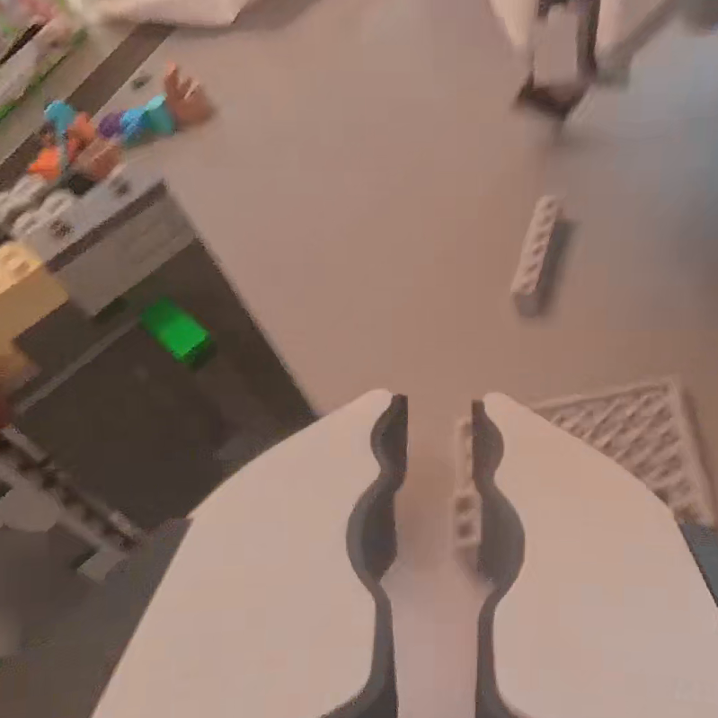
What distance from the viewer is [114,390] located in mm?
194

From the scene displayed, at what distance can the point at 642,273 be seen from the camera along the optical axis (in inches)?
9.19

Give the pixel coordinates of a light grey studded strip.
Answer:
(465, 492)

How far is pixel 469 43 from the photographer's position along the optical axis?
1.267 ft

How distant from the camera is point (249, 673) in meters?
0.071

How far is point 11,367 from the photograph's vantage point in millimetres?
173

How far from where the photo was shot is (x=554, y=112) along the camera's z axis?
312 millimetres

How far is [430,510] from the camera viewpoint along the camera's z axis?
20.3 centimetres

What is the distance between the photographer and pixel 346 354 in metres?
0.262
